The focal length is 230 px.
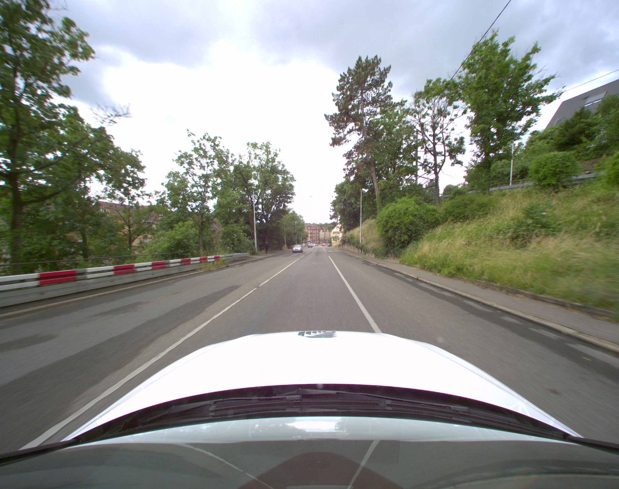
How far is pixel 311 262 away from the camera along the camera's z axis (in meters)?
18.9

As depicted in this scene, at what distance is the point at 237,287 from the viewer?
318 inches

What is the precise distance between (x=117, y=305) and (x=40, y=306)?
166cm

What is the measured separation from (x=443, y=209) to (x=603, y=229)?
10.4 m

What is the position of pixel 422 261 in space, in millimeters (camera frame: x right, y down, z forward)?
(5857, 959, 12496)

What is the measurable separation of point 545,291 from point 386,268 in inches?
352

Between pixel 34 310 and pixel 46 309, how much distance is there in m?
0.20

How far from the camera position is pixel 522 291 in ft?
21.0

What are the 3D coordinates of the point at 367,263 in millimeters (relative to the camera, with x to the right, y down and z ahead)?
(4247, 1580, 18214)

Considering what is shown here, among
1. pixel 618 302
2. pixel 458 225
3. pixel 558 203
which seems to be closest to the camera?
pixel 618 302

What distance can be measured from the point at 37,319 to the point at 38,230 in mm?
18027

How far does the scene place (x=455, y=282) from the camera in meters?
8.35

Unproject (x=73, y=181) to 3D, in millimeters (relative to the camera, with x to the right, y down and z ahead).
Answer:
(-9897, -2502, 9553)

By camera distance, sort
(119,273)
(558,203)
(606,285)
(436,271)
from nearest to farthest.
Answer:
(606,285)
(119,273)
(436,271)
(558,203)

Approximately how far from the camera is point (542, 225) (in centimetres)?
1125

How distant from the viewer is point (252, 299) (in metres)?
6.34

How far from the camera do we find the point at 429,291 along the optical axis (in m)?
7.39

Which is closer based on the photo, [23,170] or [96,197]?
[23,170]

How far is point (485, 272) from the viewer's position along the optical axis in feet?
25.2

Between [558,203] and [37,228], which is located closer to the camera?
[558,203]

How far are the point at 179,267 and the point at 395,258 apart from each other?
16180 millimetres

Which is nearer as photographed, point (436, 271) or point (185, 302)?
point (185, 302)

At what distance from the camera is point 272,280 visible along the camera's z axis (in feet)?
31.7
